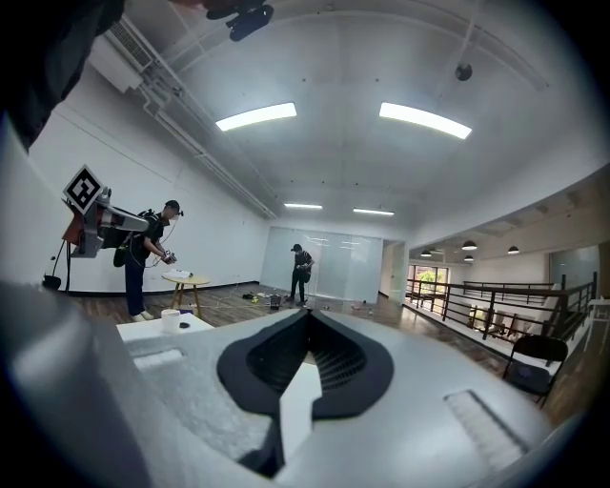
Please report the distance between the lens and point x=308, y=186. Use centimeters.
Approximately 431 centimeters.
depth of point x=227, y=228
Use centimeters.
336 centimeters, roughly.
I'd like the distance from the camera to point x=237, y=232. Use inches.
148 inches or so.
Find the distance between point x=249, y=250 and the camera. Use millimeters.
4282 millimeters from the camera.
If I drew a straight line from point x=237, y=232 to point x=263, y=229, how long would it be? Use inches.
Best guess: 48 inches.
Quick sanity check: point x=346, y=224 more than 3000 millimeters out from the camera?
Yes.
